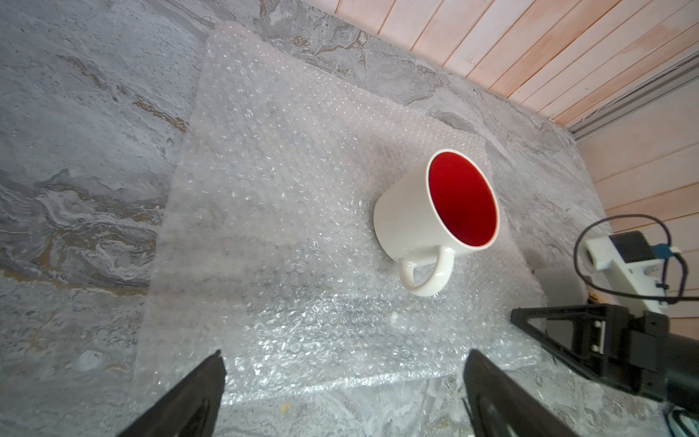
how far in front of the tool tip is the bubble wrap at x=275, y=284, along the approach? 9.0 cm forward.
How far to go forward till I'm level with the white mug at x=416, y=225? 12.4 cm more.
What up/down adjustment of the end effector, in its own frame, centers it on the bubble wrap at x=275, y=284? Go 4.0 cm down.
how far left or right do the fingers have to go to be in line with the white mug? Looks like 6.2 cm right.
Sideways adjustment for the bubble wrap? Probably 5.4 cm left.
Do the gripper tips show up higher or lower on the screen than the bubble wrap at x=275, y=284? In the shot, the gripper tips appear lower than the bubble wrap at x=275, y=284.
